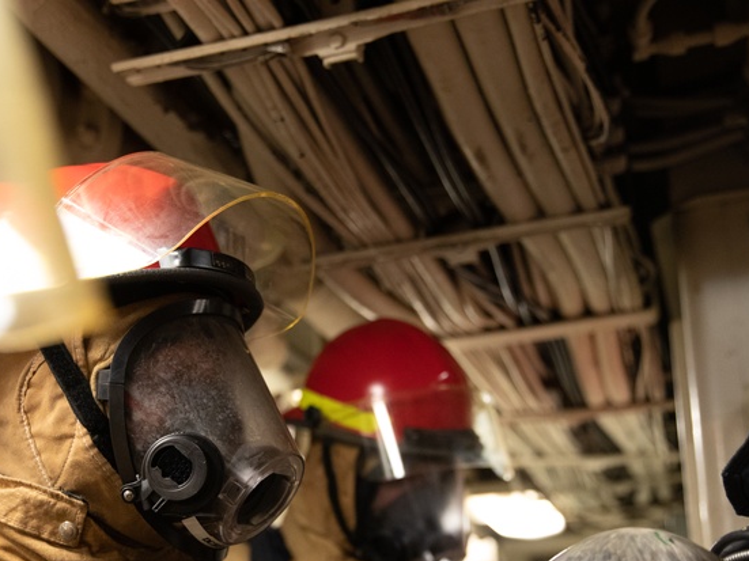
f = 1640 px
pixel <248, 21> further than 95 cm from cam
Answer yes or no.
yes

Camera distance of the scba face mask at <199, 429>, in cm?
122.1 cm, roughly.

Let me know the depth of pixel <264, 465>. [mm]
About 1226 mm.

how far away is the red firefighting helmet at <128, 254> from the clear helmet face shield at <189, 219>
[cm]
My estimate is 6.8 cm.

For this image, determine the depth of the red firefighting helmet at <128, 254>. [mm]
1237 mm.

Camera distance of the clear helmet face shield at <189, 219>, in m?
That's 1.279 m.

